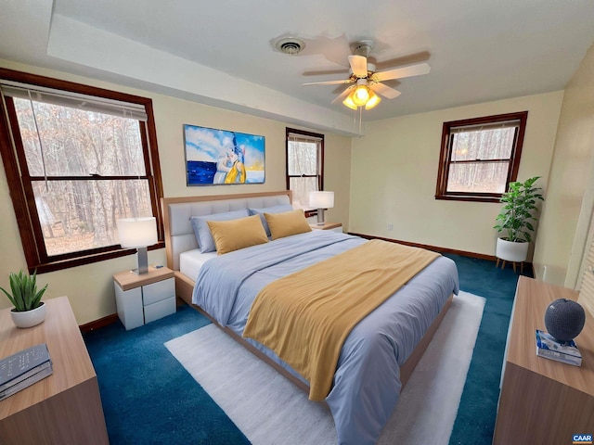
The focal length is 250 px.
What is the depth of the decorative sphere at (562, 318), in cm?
111.0
